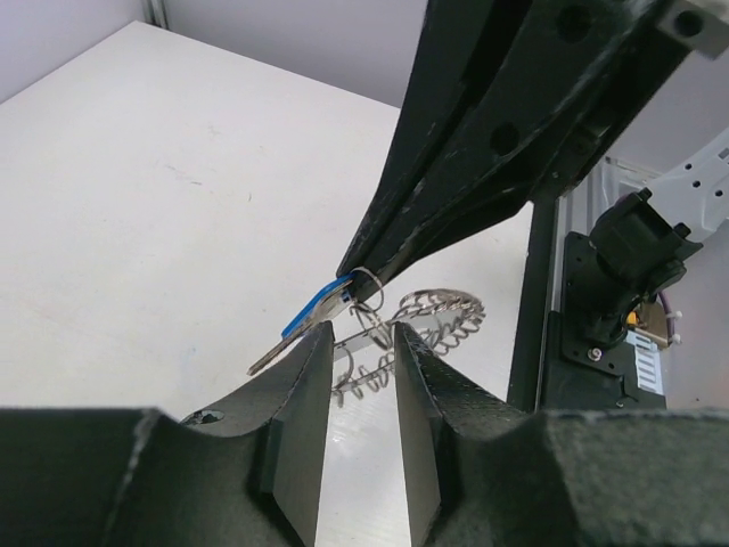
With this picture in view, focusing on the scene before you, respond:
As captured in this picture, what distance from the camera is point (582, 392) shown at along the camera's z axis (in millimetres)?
457

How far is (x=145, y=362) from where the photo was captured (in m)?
0.40

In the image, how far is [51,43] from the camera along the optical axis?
0.62 metres

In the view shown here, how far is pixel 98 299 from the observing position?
43.0 cm

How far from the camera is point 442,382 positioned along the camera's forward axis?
0.09 meters

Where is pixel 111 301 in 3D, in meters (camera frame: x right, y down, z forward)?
(-0.250, 0.020, 0.432)

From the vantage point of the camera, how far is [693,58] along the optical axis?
1.915 ft

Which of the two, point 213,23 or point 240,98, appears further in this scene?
point 213,23

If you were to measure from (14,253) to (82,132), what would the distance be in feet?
0.65

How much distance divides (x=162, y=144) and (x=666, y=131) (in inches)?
28.23

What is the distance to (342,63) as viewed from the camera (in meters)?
0.73

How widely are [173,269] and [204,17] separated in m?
0.53

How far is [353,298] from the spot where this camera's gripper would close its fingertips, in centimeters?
2.3

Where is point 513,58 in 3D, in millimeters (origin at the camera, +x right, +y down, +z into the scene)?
(38, -58, 116)

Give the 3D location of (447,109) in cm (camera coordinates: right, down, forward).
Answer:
(2.4, -5.1, 13.2)

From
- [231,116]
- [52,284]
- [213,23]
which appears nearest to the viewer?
[52,284]

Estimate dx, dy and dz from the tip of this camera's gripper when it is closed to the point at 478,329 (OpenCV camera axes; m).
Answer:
(0.122, 0.036, 0.333)

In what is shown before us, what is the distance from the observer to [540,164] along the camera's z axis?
150 mm

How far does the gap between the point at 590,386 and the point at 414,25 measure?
1.811ft

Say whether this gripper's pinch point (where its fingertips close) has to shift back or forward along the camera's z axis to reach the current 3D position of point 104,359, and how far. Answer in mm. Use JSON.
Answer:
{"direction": "forward", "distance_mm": 249}

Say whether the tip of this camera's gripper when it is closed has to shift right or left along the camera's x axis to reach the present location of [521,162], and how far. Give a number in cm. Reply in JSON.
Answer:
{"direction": "right", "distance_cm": 5.4}

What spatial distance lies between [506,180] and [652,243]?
0.33 metres

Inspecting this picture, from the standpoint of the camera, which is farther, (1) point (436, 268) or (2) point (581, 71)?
(1) point (436, 268)

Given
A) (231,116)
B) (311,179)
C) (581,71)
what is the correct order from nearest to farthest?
(581,71) → (311,179) → (231,116)

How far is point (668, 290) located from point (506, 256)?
0.21 m

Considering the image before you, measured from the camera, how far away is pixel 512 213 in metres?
0.18

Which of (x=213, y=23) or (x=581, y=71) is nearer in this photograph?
(x=581, y=71)
